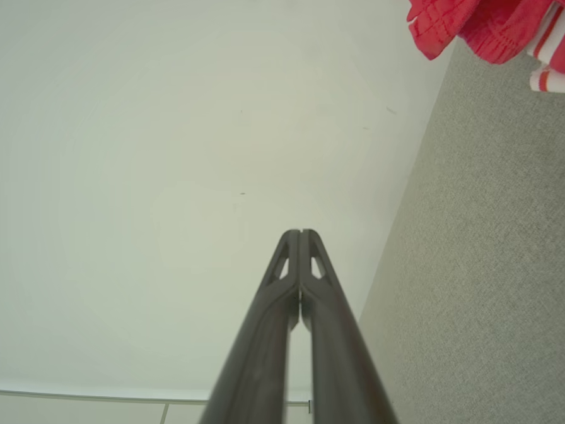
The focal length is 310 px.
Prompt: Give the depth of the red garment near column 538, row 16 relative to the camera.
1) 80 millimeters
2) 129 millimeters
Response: 2) 129 millimeters

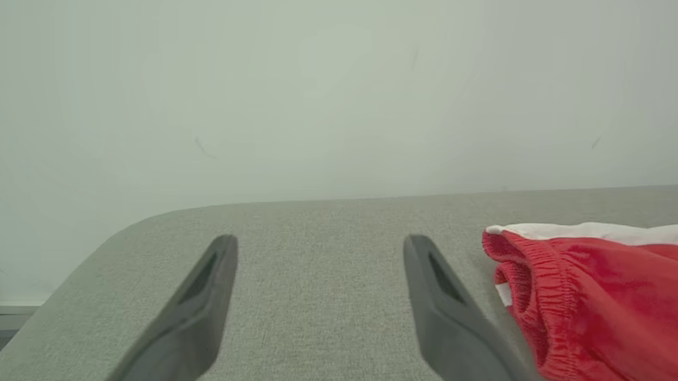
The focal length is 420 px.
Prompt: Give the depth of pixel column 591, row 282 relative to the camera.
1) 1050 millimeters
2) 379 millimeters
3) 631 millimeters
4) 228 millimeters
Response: 4) 228 millimeters

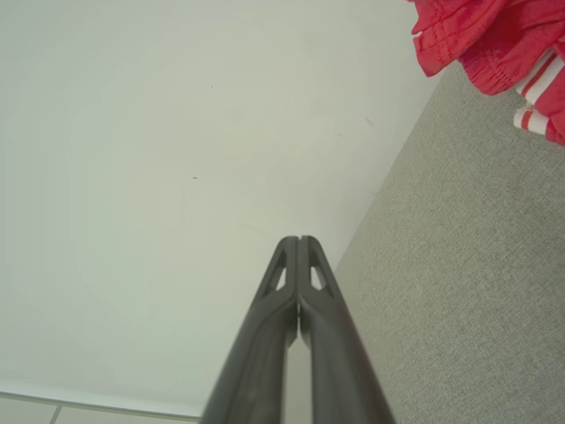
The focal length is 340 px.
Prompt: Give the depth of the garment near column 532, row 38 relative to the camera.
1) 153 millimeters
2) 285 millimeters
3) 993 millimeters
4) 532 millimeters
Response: 1) 153 millimeters

